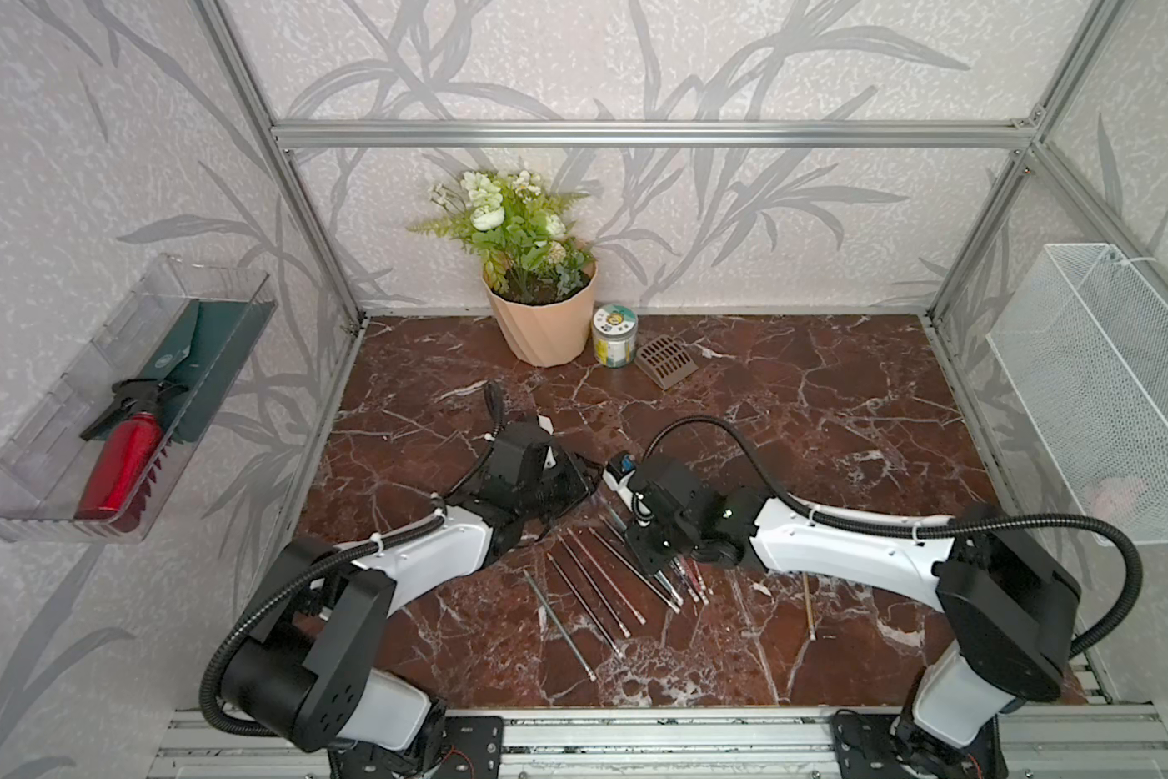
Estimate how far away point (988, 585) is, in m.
0.448
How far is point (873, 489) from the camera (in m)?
0.986
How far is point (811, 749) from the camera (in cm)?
76.4
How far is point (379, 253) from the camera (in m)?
1.161
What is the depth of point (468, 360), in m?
1.159
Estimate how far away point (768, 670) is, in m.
0.813
